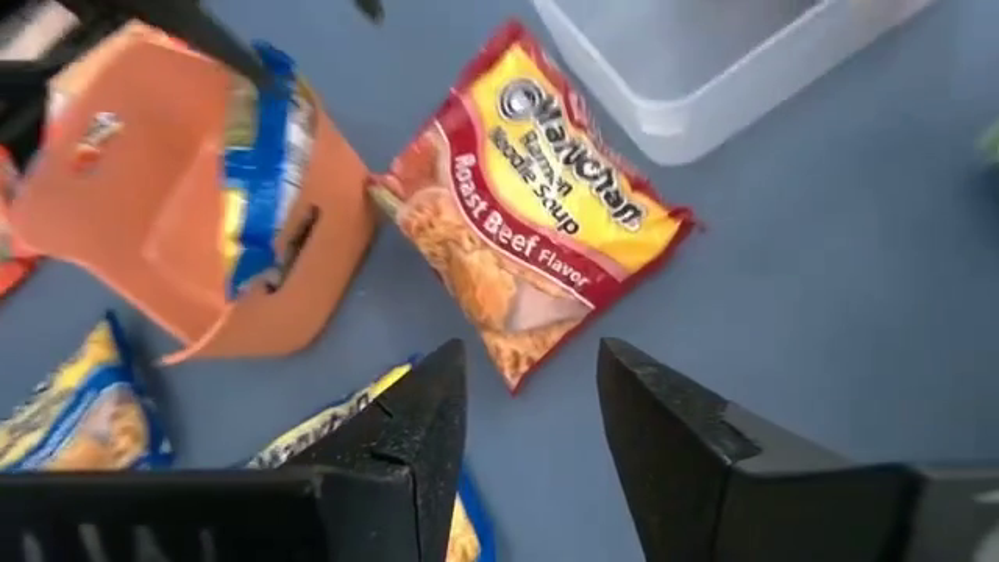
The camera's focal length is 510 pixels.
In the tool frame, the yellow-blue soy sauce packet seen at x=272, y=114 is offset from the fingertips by 10.7 cm left, 4.4 cm up and 13.3 cm forward.
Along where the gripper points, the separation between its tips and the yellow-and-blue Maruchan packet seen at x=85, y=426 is 15.1 cm.
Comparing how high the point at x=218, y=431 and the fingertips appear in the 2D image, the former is lower.
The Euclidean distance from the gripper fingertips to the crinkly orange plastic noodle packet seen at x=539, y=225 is 11.5 cm.
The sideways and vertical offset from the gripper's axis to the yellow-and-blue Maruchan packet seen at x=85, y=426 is 25.2 cm left and 13.1 cm down.
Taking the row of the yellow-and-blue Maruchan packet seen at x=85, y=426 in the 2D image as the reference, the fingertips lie above it.
